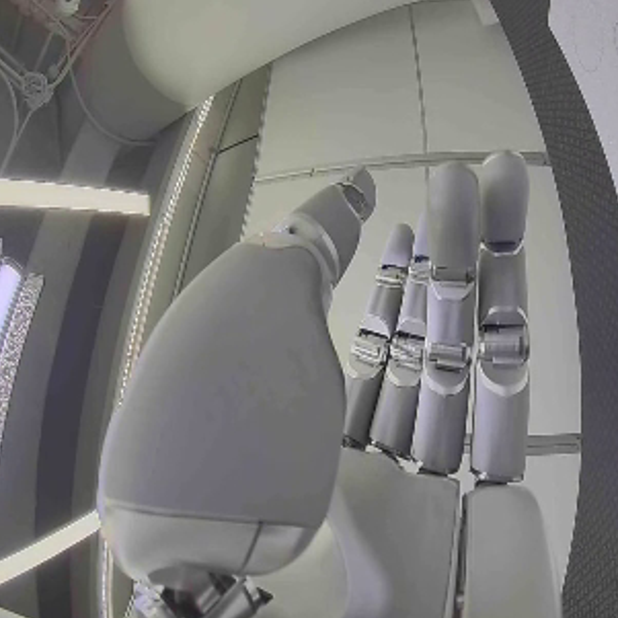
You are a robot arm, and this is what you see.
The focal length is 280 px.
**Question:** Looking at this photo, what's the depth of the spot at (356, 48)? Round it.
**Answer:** 124 cm, roughly.

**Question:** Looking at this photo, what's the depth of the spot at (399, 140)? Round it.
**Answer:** 106 cm, roughly.

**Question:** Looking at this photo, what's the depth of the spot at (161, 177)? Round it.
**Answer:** 154 cm, roughly.

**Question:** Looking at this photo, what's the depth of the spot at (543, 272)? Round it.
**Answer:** 76 cm, roughly.

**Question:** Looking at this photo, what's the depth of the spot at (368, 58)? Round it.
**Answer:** 119 cm, roughly.

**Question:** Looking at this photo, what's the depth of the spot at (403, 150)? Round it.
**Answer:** 104 cm, roughly.

